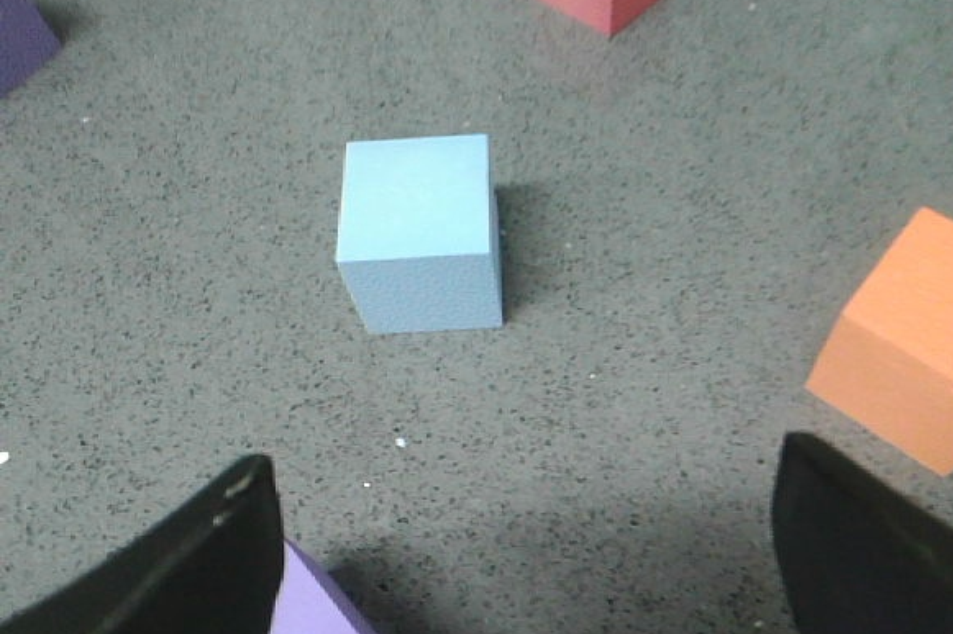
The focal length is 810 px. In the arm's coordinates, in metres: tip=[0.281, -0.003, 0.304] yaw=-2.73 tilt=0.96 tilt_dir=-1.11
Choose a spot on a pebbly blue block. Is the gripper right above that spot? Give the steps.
Pebbly blue block: pixel (417, 254)
Spot straight below the gripper: below the picture
Gap right in the picture ≈ -0.053 m
Gap up in the picture ≈ 0.144 m
Picture right, in the arm's axes = (cos(yaw), sin(yaw)) = (cos(-2.73), sin(-2.73)) = (-0.916, -0.400)
Picture up, in the arm's axes = (-sin(yaw), cos(yaw)) = (0.400, -0.916)
Move = gap right × picture right + gap up × picture up = -0.053 × (-0.916, -0.400) + 0.144 × (0.400, -0.916) = (0.106, -0.111) m
New position = tip + move = (0.281, -0.003) + (0.106, -0.111) = (0.387, -0.114) m
Distance to move = √(0.106² + (-0.111)²) = 0.153 m
Lined up (within 0.02 m)? 0.153 ≥ 0.02, so no
